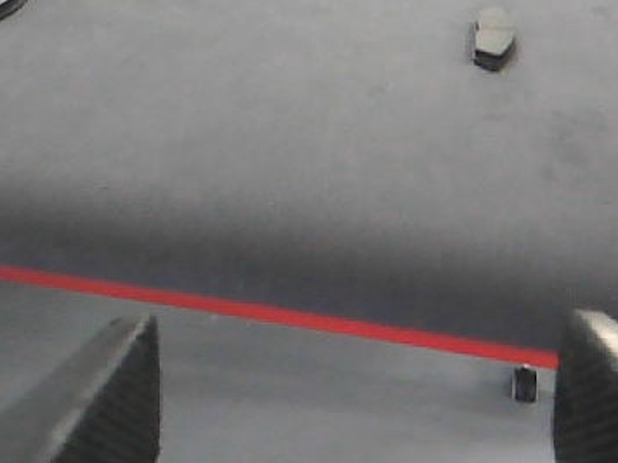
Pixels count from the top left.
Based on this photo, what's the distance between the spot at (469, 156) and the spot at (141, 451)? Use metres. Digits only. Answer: 0.525
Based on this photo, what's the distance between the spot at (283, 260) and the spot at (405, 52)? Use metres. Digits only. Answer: 0.268
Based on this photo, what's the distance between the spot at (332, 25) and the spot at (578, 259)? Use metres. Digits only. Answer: 0.370
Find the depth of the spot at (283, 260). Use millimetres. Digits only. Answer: 583
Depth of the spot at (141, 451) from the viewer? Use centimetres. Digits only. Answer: 12.0
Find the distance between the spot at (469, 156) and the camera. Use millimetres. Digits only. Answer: 620
